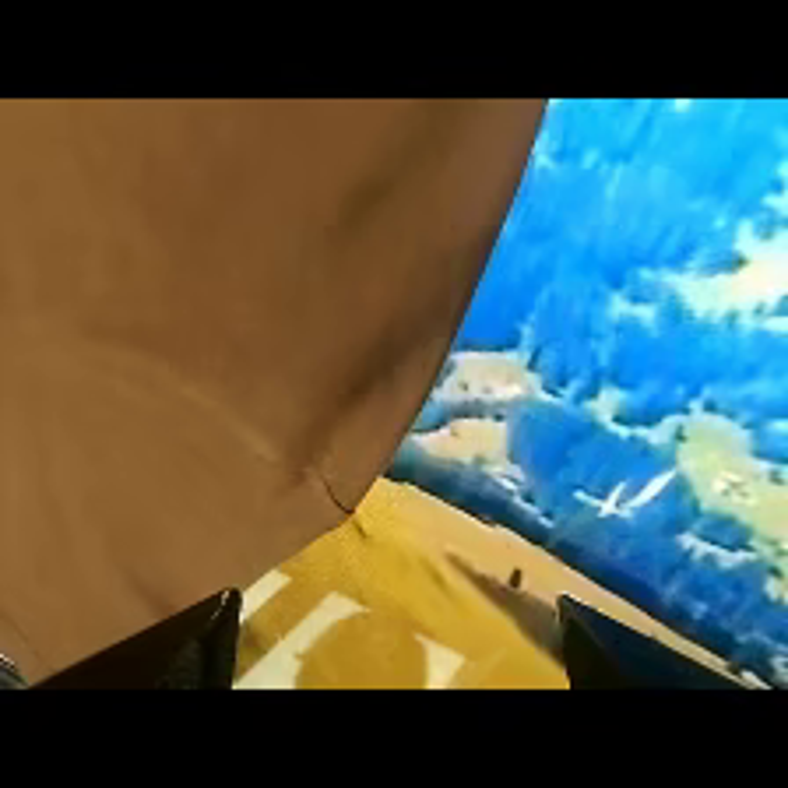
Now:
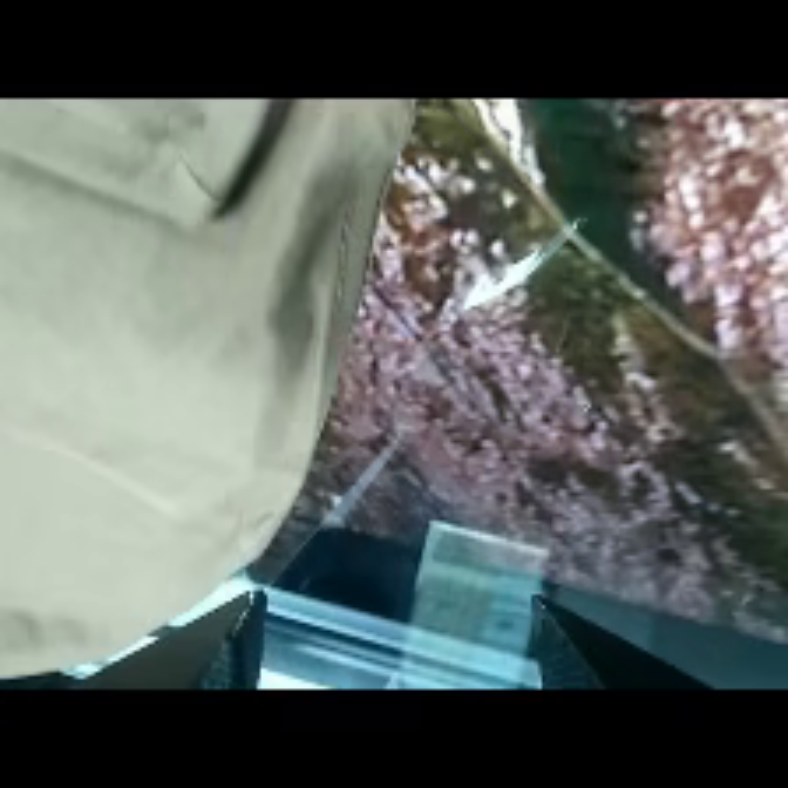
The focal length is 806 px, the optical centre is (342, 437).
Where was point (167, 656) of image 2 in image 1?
on the gripper
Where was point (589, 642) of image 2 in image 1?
on the gripper
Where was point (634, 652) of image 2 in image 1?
on the gripper
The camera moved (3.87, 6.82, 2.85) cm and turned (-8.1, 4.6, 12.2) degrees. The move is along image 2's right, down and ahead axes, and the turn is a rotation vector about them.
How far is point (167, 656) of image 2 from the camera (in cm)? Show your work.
Match in image 1: it moves with the camera, so can't triangulate
Depth by eye ≈ 14.9 cm
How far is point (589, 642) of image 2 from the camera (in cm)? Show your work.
Match in image 1: it moves with the camera, so can't triangulate
Depth by eye ≈ 15.8 cm
